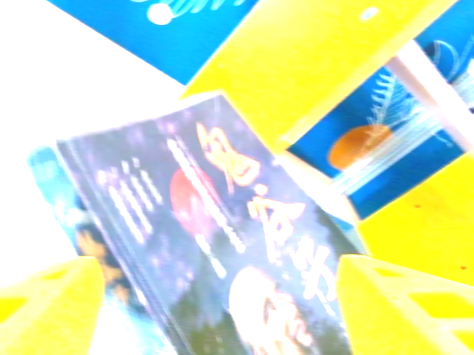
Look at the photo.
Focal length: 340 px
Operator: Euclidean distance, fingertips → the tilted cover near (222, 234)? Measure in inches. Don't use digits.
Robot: Three inches.
